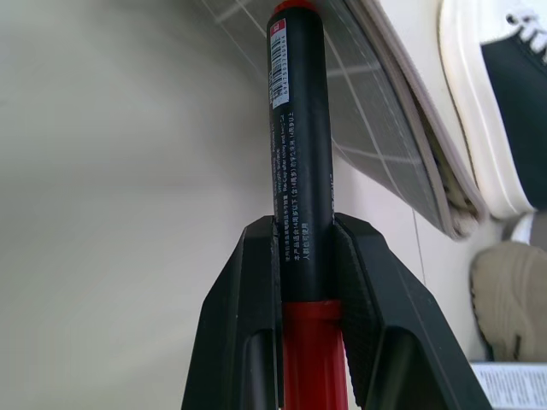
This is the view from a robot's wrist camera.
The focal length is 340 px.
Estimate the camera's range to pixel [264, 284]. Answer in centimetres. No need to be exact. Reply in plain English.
Depth: 7 centimetres.
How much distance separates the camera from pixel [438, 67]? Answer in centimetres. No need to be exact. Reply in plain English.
It's about 37 centimetres away.
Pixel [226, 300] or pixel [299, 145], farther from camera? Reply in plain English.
Pixel [299, 145] is farther.
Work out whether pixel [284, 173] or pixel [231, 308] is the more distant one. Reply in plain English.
Pixel [284, 173] is farther.
